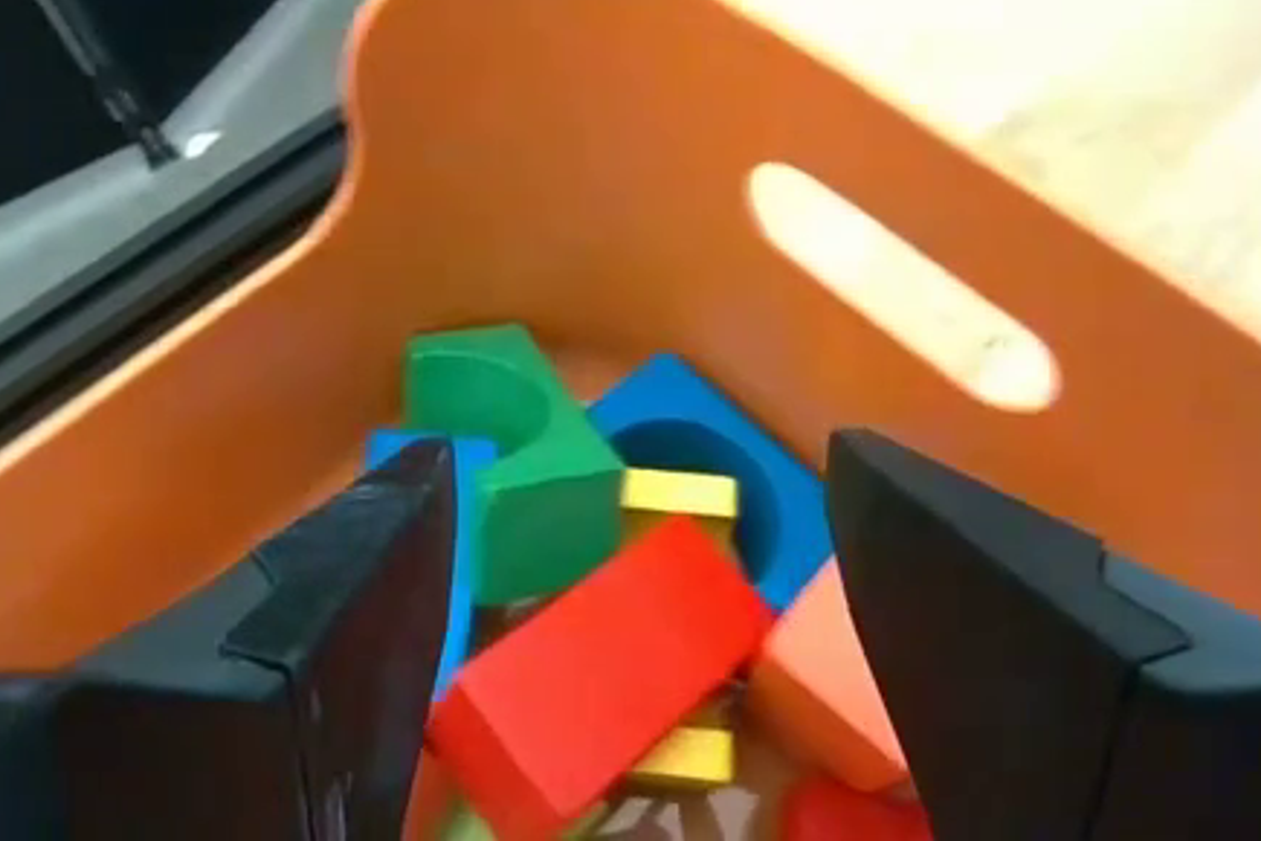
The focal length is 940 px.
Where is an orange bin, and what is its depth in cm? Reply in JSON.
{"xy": [575, 100], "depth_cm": 17.7}
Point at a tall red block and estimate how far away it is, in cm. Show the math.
Position in the image: (560, 706)
Endpoints: (537, 614), (655, 742)
Size in pixels = √((655 - 537)² + (742 - 614)²) = 174 px
Actual size ≈ 2.9 cm
Depth = focal length · actual size / size in pixels = 940 · 2.9 / 174 = 15.7 cm
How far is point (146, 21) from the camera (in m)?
1.308
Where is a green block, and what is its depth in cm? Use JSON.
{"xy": [485, 390], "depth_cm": 20.8}
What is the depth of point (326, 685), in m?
0.068
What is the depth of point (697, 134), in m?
0.169
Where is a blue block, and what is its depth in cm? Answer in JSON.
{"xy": [671, 421], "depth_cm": 20.3}
